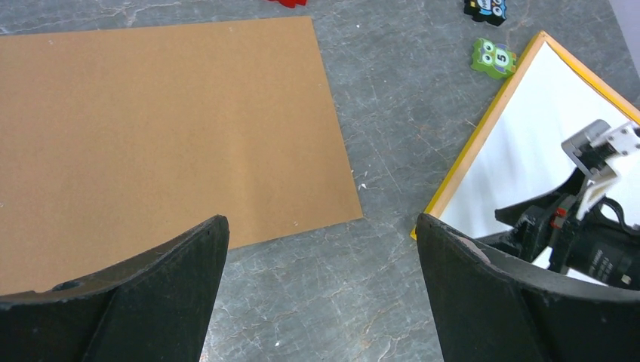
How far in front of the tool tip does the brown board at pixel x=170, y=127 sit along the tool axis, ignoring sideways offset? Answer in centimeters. 22.5 cm more.
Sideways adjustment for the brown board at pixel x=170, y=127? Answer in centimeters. About 18.7 cm to the left, I think.
